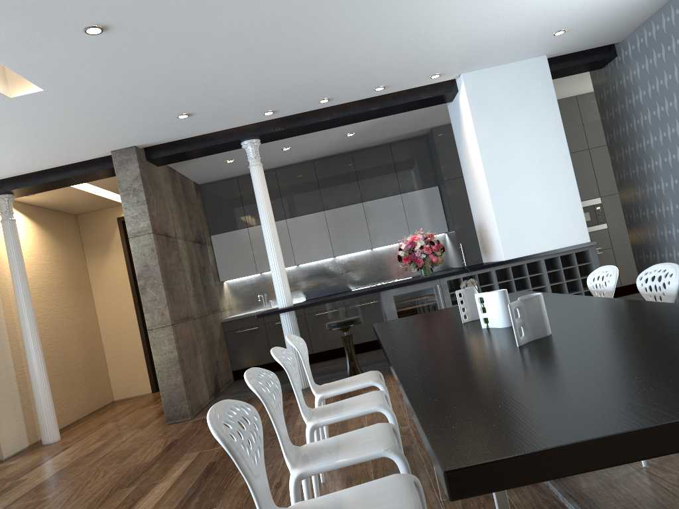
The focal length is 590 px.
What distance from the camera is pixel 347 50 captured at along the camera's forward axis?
498 centimetres

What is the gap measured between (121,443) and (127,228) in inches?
86.8

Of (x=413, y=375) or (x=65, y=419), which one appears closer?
(x=413, y=375)

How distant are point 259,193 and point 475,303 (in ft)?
12.9

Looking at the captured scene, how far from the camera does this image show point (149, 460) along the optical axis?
4834mm

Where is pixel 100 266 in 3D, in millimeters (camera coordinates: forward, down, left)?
(9255, 193, 3762)

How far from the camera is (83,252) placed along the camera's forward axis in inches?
365

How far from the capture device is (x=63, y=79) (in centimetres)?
434

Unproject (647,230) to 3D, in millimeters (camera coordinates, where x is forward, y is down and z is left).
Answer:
(6768, -271, -3545)

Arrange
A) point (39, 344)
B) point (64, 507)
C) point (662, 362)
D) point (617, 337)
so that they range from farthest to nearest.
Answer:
1. point (39, 344)
2. point (64, 507)
3. point (617, 337)
4. point (662, 362)

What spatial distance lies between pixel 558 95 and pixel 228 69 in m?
5.40

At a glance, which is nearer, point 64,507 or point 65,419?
point 64,507

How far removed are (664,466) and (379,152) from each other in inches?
272

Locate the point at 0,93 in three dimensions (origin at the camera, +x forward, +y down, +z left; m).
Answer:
(4.35, -1.19, 2.50)

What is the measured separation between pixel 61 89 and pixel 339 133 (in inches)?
154

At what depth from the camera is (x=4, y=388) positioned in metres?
6.54

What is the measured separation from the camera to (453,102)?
22.7 feet

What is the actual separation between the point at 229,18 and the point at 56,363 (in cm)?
567

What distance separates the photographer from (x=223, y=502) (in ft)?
11.2

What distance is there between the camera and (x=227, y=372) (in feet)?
26.9

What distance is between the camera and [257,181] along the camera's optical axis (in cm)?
674

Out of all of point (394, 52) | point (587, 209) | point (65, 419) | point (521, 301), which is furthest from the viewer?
point (587, 209)

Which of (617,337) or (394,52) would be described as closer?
(617,337)
